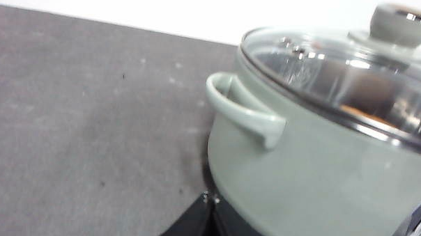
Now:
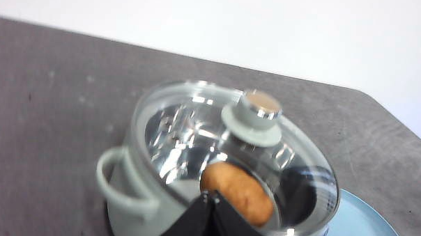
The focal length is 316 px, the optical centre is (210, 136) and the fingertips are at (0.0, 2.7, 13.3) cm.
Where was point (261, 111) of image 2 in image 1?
[410, 14]
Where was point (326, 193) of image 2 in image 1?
out of view
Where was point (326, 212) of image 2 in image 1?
out of view
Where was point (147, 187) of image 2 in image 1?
[269, 104]
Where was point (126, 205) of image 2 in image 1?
[247, 114]
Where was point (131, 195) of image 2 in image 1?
[251, 108]
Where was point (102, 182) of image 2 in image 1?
[214, 93]
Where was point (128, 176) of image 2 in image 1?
[242, 97]
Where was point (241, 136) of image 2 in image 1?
[381, 53]
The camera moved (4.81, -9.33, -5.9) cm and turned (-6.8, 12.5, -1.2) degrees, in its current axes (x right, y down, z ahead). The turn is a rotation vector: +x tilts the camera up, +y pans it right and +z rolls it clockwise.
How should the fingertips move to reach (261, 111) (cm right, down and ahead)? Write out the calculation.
In image 1: (410, 14)
Lens distortion: small
Without the rotation = (410, 14) rotated by (6.8, -12.5, 1.2) degrees = (334, -12)
Disparity in y = -12 - 111 = -123 px
Pixels from centre = -12 - 136 = -148 px
Depth = (focal length × move down - pixels from centre × move ahead) / disparity = (316 × (-9.33) - (-148) × (-5.9)) / (-123) = (-2948.28 - 873.2) / (-123) = -3821.48 / (-123) = 31.1 cm
Right of the camera = (x - centre x) × depth / focal length = (261 - 210) × 31.1 / 316 = 5.0 cm
Down from the camera = (y - centre y) × depth / focal length = (111 - 136) × 31.1 / 316 = -2.5 cm
Offset = (right, down, depth) - fingertips = (5.0, -2.5, 31.1) - (0.0, 2.7, 13.3) = (5.0, -5.2, 17.8) cm
Would the fingertips close on that exact spot? no
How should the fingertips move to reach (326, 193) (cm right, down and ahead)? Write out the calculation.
In image 1: out of view, so can't triangulate
Depth by eye ≈ 36.2 cm
Right of the camera = (x - centre x) × depth / focal length = (326 - 210) × 36.2 / 316 = 13.3 cm
Down from the camera = (y - centre y) × depth / focal length = (193 - 136) × 36.2 / 316 = 6.5 cm
Offset = (right, down, depth) - fingertips = (13.3, 6.5, 36.2) - (0.0, 2.7, 13.3) = (13.3, 3.8, 22.9) cm
Would the fingertips close on that exact spot? no
